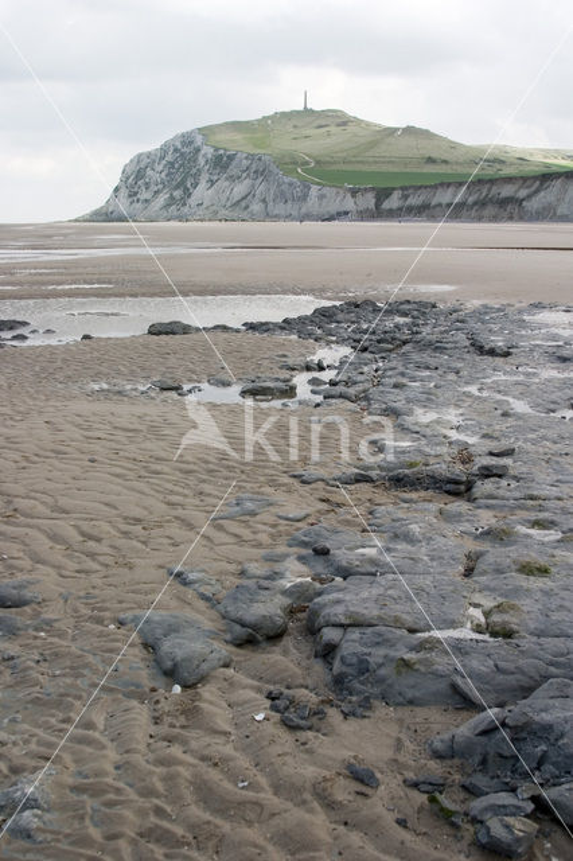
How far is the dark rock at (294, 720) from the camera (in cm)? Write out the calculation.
Edges: (280, 718), (311, 726)
Real span ≈ 17.9 cm
Apparent span = √((311 − 280)² + (726 − 718)²) = 32 px
Focal length ≈ 730 px
Distance = focal length × real span ÷ apparent span = 730 × 17.9 ÷ 32 = 408.3 cm
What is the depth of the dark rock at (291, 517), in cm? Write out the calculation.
Edges: (278, 517), (310, 515)
Real span ≈ 30.1 cm
Apparent span = √((310 − 278)² + (517 − 515)²) = 32 px
Distance = focal length × real span ÷ apparent span = 730 × 30.1 ÷ 32 = 686.7 cm
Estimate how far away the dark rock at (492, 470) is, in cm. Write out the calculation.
Edges: (476, 471), (509, 470)
Real span ≈ 33.9 cm
Apparent span = √((509 − 476)² + (471 − 470)²) = 33 px
Distance = focal length × real span ÷ apparent span = 730 × 33.9 ÷ 33 = 749.9 cm
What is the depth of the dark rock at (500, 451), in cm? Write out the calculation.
Edges: (487, 454), (515, 449)
Real span ≈ 32.3 cm
Apparent span = √((515 − 487)² + (454 − 449)²) = 28 px
Distance = focal length × real span ÷ apparent span = 730 × 32.3 ÷ 28 = 842.1 cm
